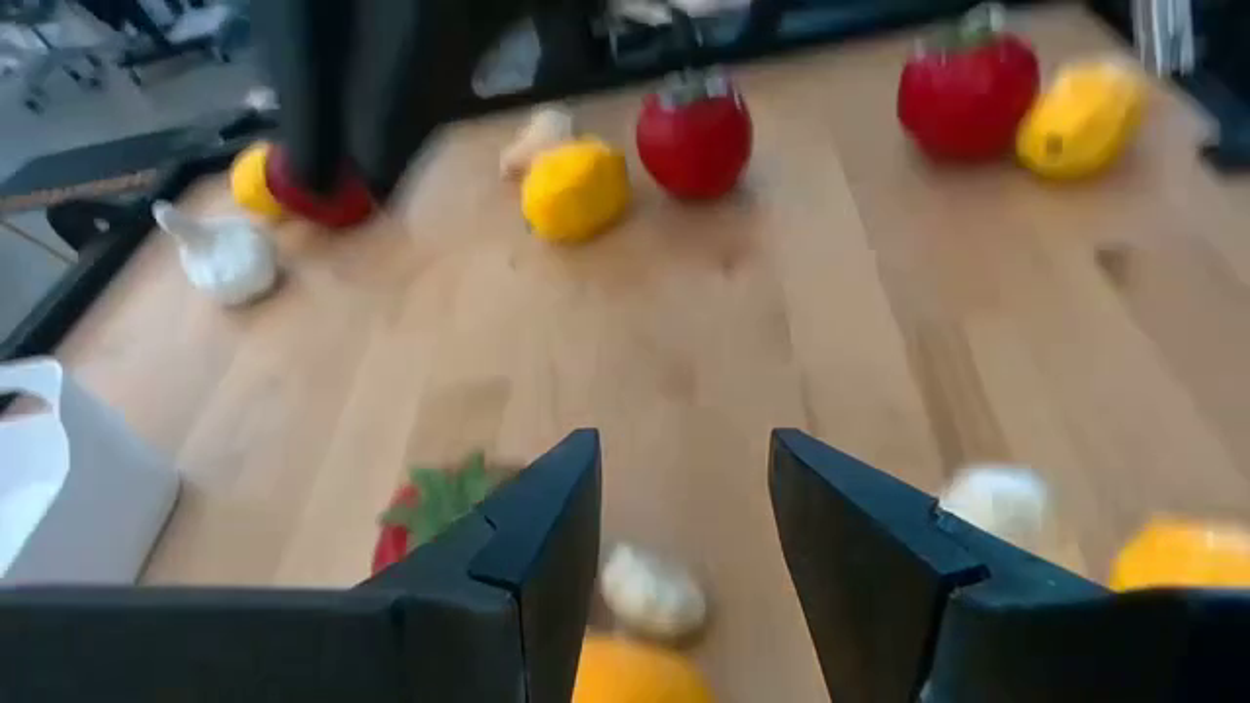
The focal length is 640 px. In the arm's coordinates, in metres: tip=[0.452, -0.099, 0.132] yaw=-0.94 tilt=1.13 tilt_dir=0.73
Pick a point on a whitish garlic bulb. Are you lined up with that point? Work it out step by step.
Whitish garlic bulb: pixel (653, 594)
Spot straight below the gripper: (747, 702)
Gap right in the image ≈ -0.025 m
Gap up in the image ≈ 0.024 m
Image right, in the arm's axes = (cos(yaw), sin(yaw)) = (cos(-0.94), sin(-0.94)) = (0.590, -0.808)
Image up, in the arm's axes = (-sin(yaw), cos(yaw)) = (0.808, 0.590)
Move = gap right × image right + gap up × image up = -0.025 × (0.590, -0.808) + 0.024 × (0.808, 0.590) = (0.005, 0.034) m
Target = tip + move = (0.452, -0.099) + (0.005, 0.034) = (0.457, -0.065) m
Length of the move = √(0.005² + 0.034²) = 0.034 m
Lined up (within 0.02 m)? 0.034 ≥ 0.02, so no
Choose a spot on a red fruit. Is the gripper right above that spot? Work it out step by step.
Red fruit: pixel (696, 118)
Spot straight below the gripper: (747, 702)
Gap right in the image ≈ 0.012 m (measured in the arm's xy plane; from this camera angle, the point appears left of the landing spot)
Gap up in the image ≈ 0.271 m
Image right, in the arm's axes = (cos(yaw), sin(yaw)) = (cos(-0.94), sin(-0.94)) = (0.590, -0.808)
Image up, in the arm's axes = (-sin(yaw), cos(yaw)) = (0.808, 0.590)
Move = gap right × image right + gap up × image up = 0.012 × (0.590, -0.808) + 0.271 × (0.808, 0.590) = (0.226, 0.150) m
Target = tip + move = (0.452, -0.099) + (0.226, 0.150) = (0.678, 0.051) m
Length of the move = √(0.226² + 0.150²) = 0.271 m
Lined up (within 0.02 m)? 0.271 ≥ 0.02, so no
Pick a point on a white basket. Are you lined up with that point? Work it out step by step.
White basket: pixel (88, 485)
Spot straight below the gripper: (747, 702)
Gap right in the image ≈ -0.268 m
Gap up in the image ≈ 0.086 m
Image right, in the arm's axes = (cos(yaw), sin(yaw)) = (cos(-0.94), sin(-0.94)) = (0.590, -0.808)
Image up, in the arm's axes = (-sin(yaw), cos(yaw)) = (0.808, 0.590)
Move = gap right × image right + gap up × image up = -0.268 × (0.590, -0.808) + 0.086 × (0.808, 0.590) = (-0.089, 0.267) m
Target = tip + move = (0.452, -0.099) + (-0.089, 0.267) = (0.363, 0.168) m
Length of the move = √((-0.089)² + 0.267²) = 0.281 m
Lined up (within 0.02 m)? 0.281 ≥ 0.02, so no
